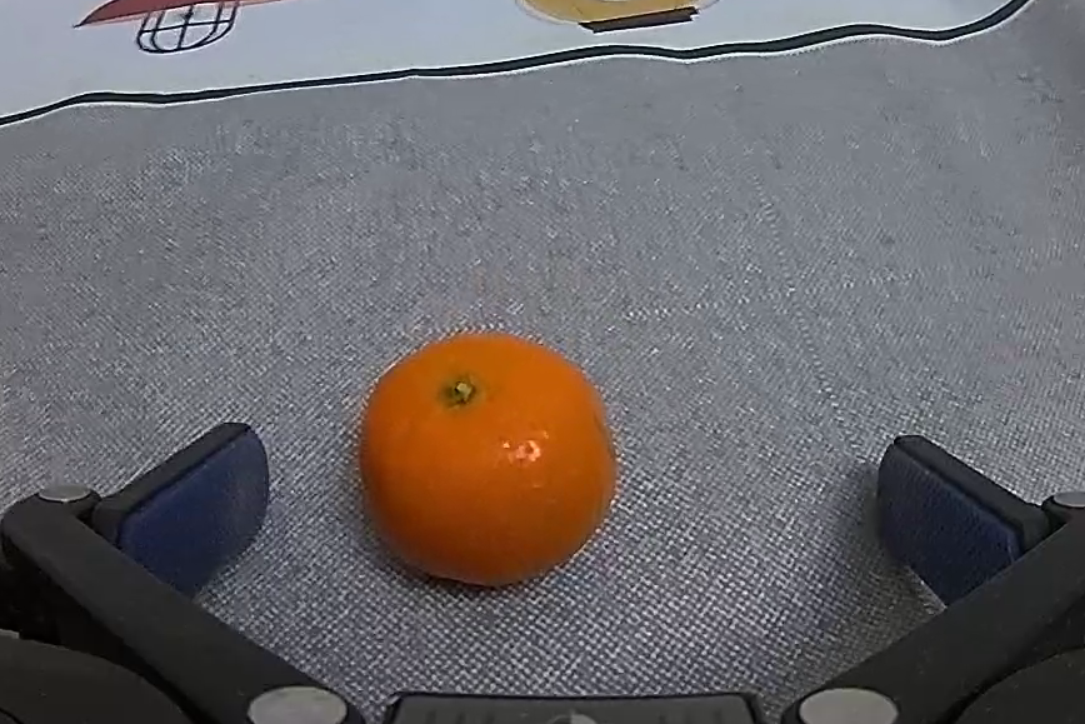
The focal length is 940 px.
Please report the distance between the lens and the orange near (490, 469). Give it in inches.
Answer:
about 4.8 in
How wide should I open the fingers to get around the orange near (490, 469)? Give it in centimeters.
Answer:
about 3.6 cm
